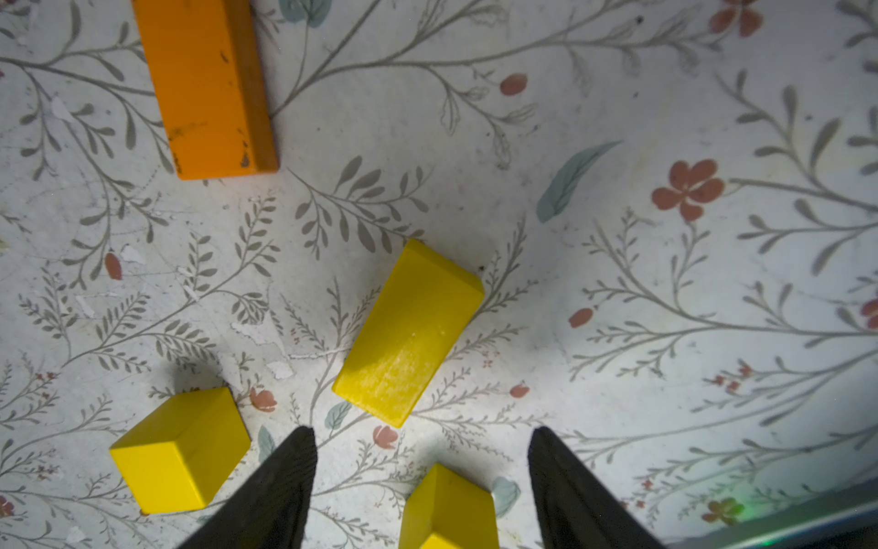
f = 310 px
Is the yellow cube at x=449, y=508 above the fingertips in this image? No.
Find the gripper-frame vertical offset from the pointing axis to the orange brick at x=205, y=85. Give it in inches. 3.6 inches up.
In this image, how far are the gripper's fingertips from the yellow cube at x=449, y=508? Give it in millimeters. 48 millimeters.
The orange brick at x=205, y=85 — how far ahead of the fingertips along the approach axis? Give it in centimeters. 4.4 centimeters.
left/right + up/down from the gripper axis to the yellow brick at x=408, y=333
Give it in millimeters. 4 millimeters to the left, 21 millimeters up.
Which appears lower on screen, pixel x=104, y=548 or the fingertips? Pixel x=104, y=548.
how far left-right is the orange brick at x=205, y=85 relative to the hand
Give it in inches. 2.5 inches to the left.
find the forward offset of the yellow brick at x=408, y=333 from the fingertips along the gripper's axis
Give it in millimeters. 23 millimeters.
